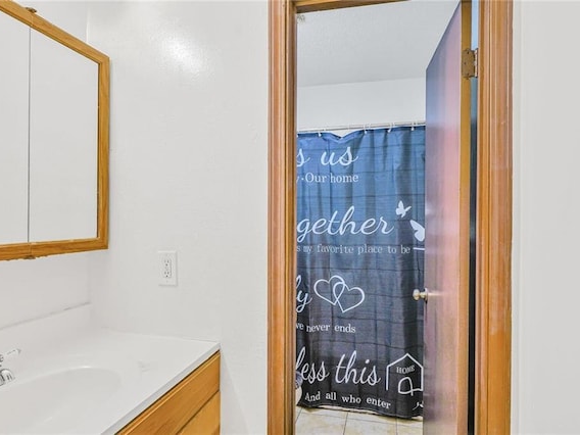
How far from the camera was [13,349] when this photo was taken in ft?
3.65

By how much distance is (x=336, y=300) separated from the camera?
8.75 feet

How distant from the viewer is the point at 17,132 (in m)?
1.08

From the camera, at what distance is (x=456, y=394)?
1337mm

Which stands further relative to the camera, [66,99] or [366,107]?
[366,107]

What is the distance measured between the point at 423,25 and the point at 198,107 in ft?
4.72

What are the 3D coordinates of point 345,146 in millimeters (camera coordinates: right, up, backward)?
(395, 506, -2689)

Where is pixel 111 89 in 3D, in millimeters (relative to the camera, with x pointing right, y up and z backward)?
(-684, 491, -1422)

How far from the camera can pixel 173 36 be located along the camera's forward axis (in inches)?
54.2

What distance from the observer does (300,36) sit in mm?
2168

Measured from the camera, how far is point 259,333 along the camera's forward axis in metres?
1.28

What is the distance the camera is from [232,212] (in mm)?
1309

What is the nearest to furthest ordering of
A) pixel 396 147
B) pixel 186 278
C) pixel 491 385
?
1. pixel 491 385
2. pixel 186 278
3. pixel 396 147

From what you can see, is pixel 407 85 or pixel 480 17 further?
pixel 407 85

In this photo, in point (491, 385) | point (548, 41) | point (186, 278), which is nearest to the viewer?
point (548, 41)

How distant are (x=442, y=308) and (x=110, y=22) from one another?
1.72 metres

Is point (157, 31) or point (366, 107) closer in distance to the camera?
point (157, 31)

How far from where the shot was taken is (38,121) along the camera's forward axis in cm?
115

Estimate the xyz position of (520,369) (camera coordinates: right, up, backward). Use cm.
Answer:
(61, -41, -102)

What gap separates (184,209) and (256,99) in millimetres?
469

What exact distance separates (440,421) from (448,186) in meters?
0.96

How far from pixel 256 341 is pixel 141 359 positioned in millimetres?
371

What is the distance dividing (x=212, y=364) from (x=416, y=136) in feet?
6.67
